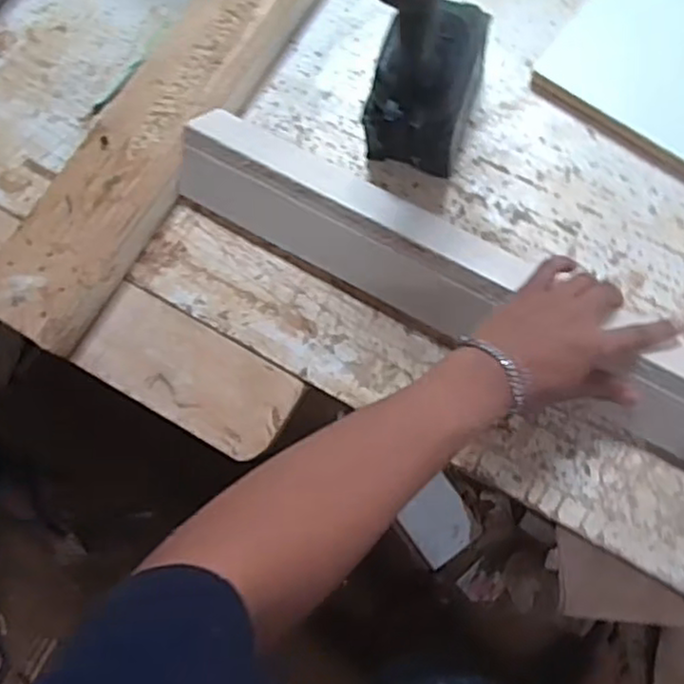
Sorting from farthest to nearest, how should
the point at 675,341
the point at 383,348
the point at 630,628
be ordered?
the point at 630,628 > the point at 383,348 > the point at 675,341

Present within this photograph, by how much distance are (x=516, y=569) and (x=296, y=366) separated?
34.65 inches

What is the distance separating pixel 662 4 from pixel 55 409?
1.397 metres

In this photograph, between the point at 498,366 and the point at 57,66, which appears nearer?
the point at 498,366

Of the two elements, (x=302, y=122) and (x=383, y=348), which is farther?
(x=302, y=122)

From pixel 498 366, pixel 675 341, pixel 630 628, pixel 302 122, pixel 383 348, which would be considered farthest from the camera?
pixel 630 628

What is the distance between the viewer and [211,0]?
2.330ft

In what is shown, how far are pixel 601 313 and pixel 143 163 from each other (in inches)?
17.03

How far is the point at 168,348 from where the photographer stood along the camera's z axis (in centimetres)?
63.6

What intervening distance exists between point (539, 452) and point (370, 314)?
187 millimetres

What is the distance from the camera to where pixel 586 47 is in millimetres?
663

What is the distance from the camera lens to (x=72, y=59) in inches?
28.48

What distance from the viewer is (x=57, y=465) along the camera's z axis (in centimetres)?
157.6

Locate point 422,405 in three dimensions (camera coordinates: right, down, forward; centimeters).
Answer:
(5.1, 3.9, 42.8)

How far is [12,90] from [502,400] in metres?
0.581

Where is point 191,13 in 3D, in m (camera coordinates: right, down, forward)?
(-0.149, -0.332, 0.709)

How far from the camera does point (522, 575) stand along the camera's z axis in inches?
51.07

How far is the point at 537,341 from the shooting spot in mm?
489

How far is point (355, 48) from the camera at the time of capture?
0.692 m

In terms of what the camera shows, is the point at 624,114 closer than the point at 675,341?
No

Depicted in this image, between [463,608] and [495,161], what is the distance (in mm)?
974

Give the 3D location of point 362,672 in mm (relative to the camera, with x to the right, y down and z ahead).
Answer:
(44, 622, 1318)

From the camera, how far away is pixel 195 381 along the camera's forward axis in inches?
24.61
